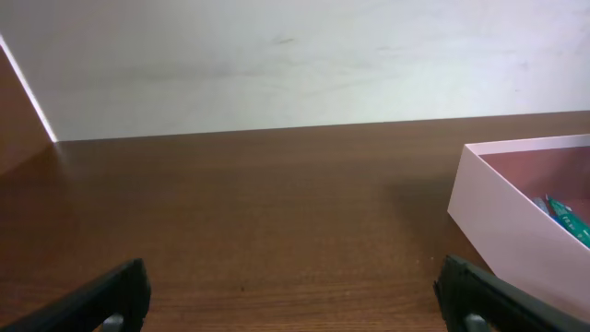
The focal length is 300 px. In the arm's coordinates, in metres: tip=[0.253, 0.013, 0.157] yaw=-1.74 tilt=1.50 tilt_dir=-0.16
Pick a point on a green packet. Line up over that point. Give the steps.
Green packet: pixel (568, 219)
Spot straight below the gripper: below the image
Offset right in the image ≈ 0.284 m
Offset up in the image ≈ 0.184 m
Image right, in the arm's axes = (cos(yaw), sin(yaw)) = (cos(-1.74), sin(-1.74)) = (-0.168, -0.986)
Image up, in the arm's axes = (-sin(yaw), cos(yaw)) = (0.986, -0.168)
Move = offset right × image right + offset up × image up = 0.284 × (-0.168, -0.986) + 0.184 × (0.986, -0.168) = (0.134, -0.311) m
Goal = tip + move = (0.253, 0.013) + (0.134, -0.311) = (0.387, -0.298) m
Length of the move = √(0.134² + (-0.311)²) = 0.339 m
Lined up already (within 0.02 m)? 0.339 ≥ 0.02, so no
